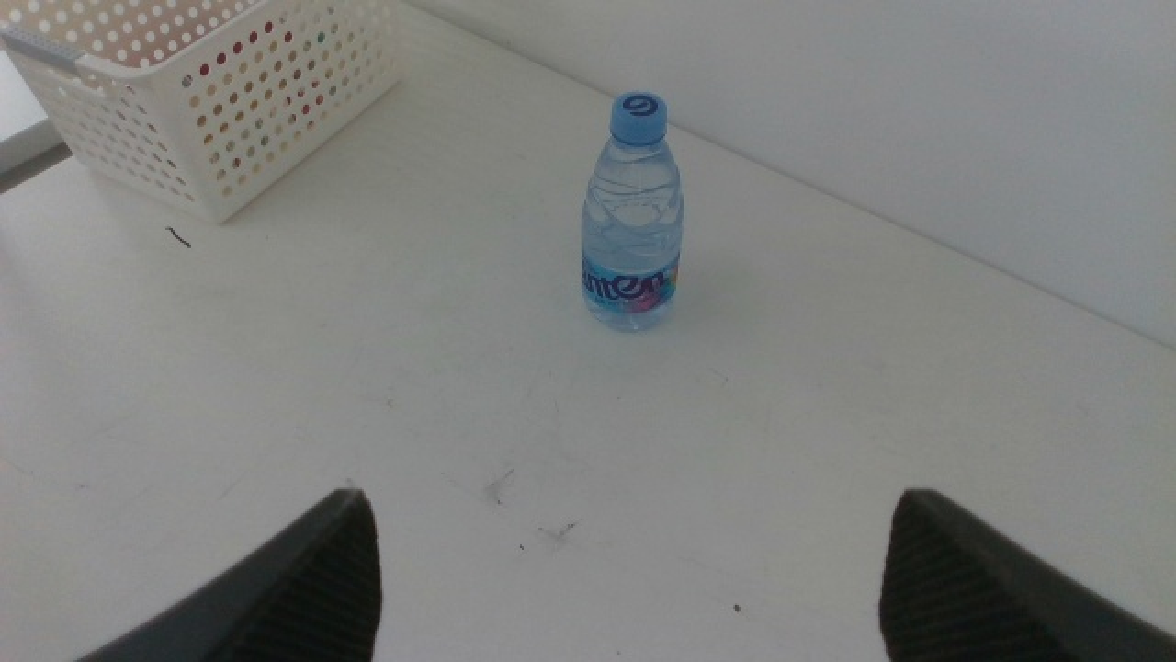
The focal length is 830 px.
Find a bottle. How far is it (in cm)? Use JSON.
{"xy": [631, 227], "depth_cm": 49.5}
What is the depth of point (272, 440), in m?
0.51
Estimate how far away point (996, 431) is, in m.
0.52
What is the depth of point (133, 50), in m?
0.69
